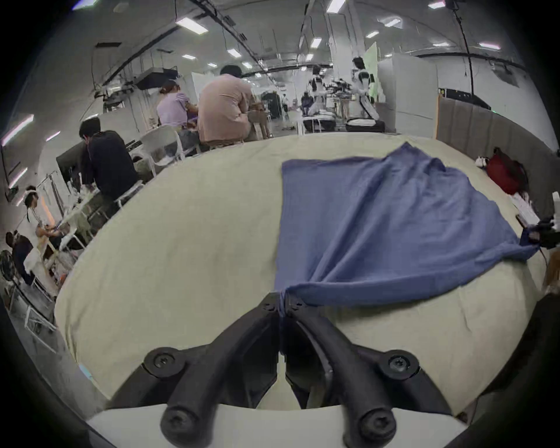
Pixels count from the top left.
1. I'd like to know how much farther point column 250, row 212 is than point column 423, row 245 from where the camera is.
That's about 141mm.
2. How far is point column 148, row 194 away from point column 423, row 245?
I get 887mm.
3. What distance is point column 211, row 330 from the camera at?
About 156mm from the camera.
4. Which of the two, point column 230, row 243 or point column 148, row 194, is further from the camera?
Point column 148, row 194.
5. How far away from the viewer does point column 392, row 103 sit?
I'd estimate 2007mm.
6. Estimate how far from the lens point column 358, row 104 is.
That's 2307mm.
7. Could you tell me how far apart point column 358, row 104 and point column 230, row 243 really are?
Roughly 3385mm in a straight line.
